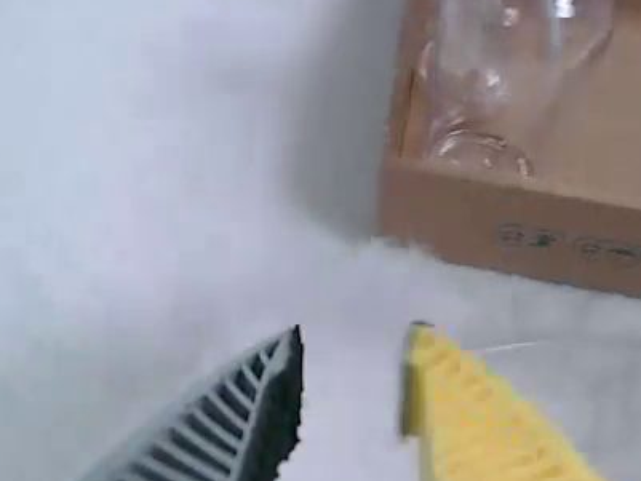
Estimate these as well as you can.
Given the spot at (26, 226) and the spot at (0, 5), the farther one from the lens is the spot at (0, 5).
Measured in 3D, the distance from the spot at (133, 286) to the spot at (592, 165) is 181 mm.
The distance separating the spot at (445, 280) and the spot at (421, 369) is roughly 156 mm.
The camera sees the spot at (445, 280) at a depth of 265 mm.
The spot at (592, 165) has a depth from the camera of 277 mm.
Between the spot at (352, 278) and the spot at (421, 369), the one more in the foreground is the spot at (421, 369).
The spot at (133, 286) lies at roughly 270 mm from the camera.
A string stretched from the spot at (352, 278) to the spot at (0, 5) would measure 211 mm.
